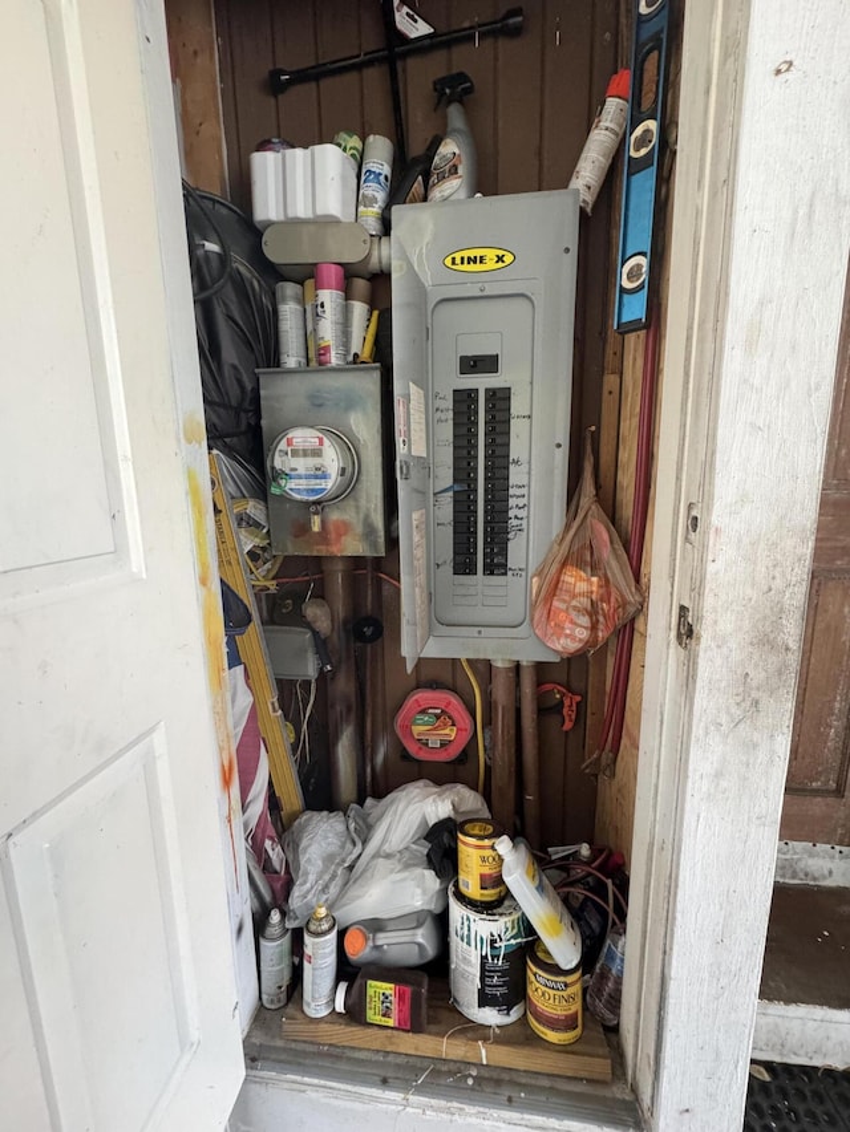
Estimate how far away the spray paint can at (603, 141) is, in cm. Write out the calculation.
Opposite edges: (630, 73), (579, 202)
Physical span ~ 30.0 cm
Span in pixels = sqrt((630 - 579)**2 + (202 - 73)**2) = 139 px
Focal length ~ 500 px
Distance = focal length * physical span / span in pixels = 500 * 30.0 / 139 = 107.9 cm
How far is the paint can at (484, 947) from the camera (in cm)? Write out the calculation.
Opposite edges: (507, 897), (507, 1025)
Physical span ~ 26.2 cm
Span in pixels = 1025 - 897 = 128 px
Distance = focal length * physical span / span in pixels = 500 * 26.2 / 128 = 102.3 cm
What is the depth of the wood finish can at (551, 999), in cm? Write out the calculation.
Opposite edges: (542, 942), (542, 1040)
Physical span ~ 19.1 cm
Span in pixels = 1040 - 942 = 98 px
Distance = focal length * physical span / span in pixels = 500 * 19.1 / 98 = 97.4 cm
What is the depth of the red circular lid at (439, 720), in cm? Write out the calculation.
Opposite edges: (394, 725), (474, 725)
Physical span ~ 23.5 cm
Span in pixels = 474 - 394 = 80 px
Distance = focal length * physical span / span in pixels = 500 * 23.5 / 80 = 146.9 cm
